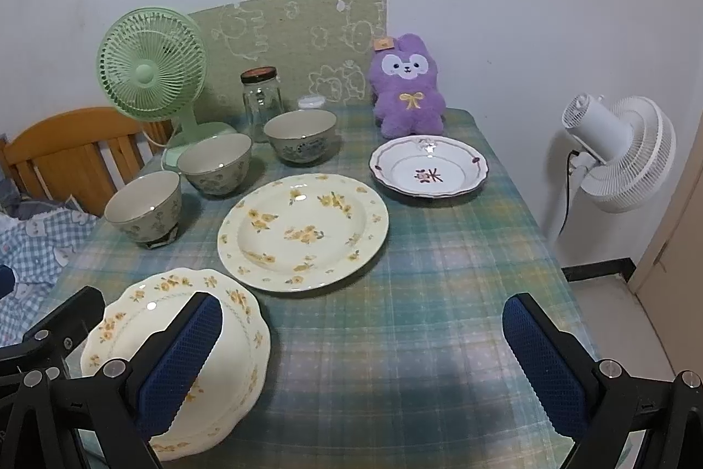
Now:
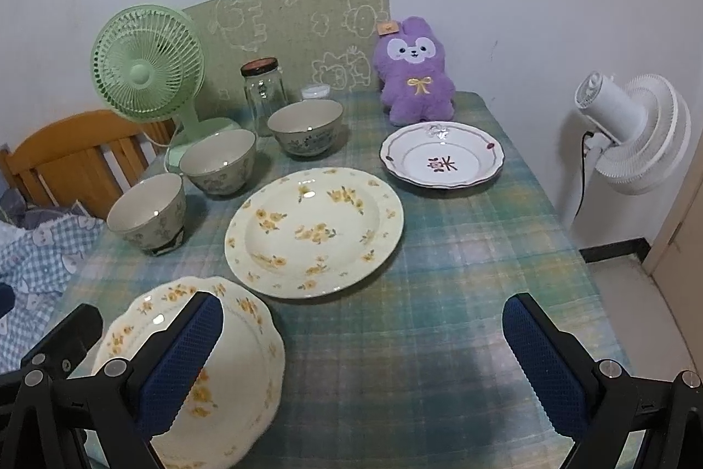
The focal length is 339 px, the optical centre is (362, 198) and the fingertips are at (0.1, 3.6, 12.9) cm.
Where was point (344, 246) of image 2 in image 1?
[331, 247]
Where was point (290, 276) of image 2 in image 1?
[279, 271]
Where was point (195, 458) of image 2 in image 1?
[179, 439]
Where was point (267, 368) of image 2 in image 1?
[252, 355]
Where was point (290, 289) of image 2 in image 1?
[278, 283]
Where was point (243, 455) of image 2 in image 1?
[225, 435]
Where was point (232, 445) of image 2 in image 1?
[215, 426]
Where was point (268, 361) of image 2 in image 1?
[254, 348]
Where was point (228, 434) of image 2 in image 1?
[212, 416]
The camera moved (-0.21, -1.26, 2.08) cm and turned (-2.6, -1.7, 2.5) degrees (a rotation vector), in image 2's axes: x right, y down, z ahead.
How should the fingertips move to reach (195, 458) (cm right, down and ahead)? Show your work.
In image 1: (179, 439)
Lens distortion: too large to triangulate
Estimated depth: about 18.1 cm
Right of the camera: about -13.0 cm
Down from the camera: about 20.3 cm
Offset = (right, down, depth) - fingertips = (-13.0, 20.3, 18.1) - (0.1, 3.6, 12.9) = (-13.1, 16.7, 5.2) cm
Would closing now pinch that exact spot? no
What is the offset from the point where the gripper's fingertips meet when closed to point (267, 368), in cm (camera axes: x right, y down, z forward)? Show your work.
In image 1: (252, 355)
Lens distortion: too large to triangulate
Estimated depth: about 24.7 cm
Right of the camera: about -7.8 cm
Down from the camera: about 14.0 cm
Offset = (right, down, depth) - fingertips = (-7.8, 14.0, 24.7) - (0.1, 3.6, 12.9) = (-7.9, 10.4, 11.8) cm
Would closing now pinch that exact spot? no
